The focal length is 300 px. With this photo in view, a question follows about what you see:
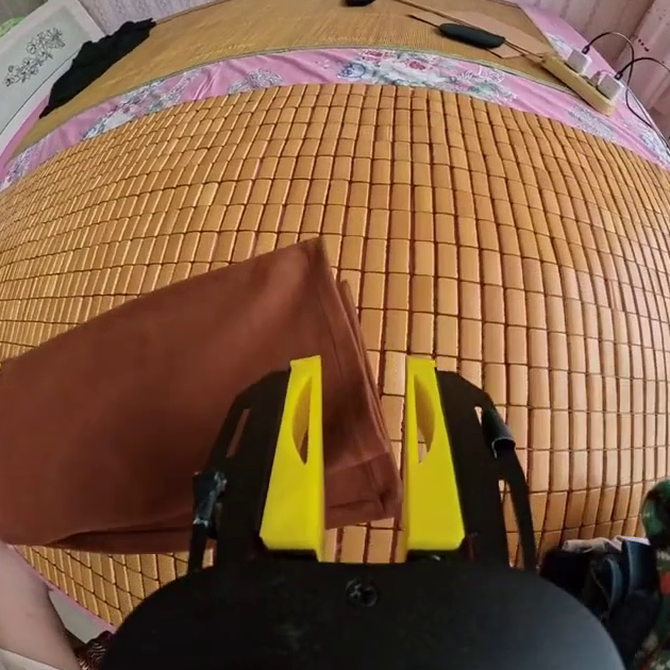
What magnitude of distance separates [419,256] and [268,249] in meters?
0.176

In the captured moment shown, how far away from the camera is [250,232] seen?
35.9 cm

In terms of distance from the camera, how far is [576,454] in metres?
0.239

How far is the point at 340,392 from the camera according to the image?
0.281 meters

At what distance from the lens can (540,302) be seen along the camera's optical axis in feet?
0.958

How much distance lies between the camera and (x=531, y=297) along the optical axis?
0.295 m

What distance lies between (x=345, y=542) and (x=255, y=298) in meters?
0.269

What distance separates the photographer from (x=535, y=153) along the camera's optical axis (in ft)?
1.185

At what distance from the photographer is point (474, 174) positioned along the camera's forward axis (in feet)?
1.154

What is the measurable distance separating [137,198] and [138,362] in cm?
30.2

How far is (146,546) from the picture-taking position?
25.2 centimetres

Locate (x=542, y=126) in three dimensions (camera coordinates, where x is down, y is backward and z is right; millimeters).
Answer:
(-393, -387, 366)

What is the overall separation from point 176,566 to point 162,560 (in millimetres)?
20

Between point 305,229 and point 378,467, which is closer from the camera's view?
point 378,467

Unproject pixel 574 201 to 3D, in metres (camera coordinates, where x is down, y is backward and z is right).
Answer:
(-0.207, -0.330, 0.348)

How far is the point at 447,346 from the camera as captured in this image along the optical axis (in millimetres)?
290

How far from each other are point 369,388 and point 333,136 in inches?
14.65

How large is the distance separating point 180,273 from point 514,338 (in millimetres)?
406

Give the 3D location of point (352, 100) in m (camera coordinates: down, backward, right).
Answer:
(-0.404, -0.427, 0.022)

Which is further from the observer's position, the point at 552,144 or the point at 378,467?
the point at 552,144
